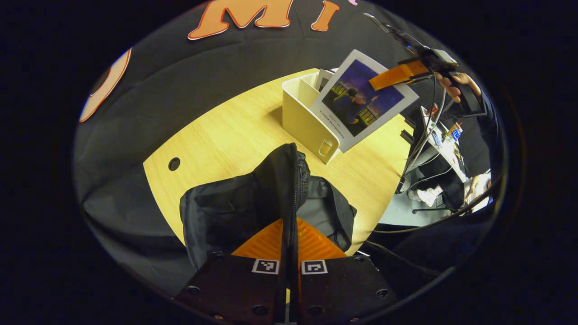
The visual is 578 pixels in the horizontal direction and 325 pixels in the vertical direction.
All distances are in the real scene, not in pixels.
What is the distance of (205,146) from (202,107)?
0.187 metres

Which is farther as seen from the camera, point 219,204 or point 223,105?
point 223,105

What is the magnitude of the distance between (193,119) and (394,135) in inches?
35.43

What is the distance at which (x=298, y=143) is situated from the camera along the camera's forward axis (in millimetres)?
477

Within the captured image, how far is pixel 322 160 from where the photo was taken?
17.66 inches

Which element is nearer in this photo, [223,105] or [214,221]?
[214,221]

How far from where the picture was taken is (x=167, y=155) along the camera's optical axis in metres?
0.397

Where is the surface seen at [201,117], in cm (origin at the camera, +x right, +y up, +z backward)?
(-34.4, 21.9, -47.5)

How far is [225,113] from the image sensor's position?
19.57 inches

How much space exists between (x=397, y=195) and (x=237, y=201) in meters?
1.730

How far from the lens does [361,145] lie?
19.65 inches

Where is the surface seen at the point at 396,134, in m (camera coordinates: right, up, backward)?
(0.548, 0.174, -0.561)

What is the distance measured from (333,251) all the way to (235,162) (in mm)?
397

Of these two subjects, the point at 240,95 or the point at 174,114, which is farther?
the point at 240,95

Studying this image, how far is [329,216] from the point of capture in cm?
32.0

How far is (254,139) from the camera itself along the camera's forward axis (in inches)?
18.17

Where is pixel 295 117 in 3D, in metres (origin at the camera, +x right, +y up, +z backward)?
(0.022, 0.156, -0.392)

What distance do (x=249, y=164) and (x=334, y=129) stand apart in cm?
26.7

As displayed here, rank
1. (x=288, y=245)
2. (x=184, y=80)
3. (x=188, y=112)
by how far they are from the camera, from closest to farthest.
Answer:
(x=288, y=245) < (x=184, y=80) < (x=188, y=112)

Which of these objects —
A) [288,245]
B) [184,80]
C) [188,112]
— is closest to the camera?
[288,245]

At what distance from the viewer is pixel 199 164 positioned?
0.401 m

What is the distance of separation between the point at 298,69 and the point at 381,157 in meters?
0.646

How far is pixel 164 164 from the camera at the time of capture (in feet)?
1.255
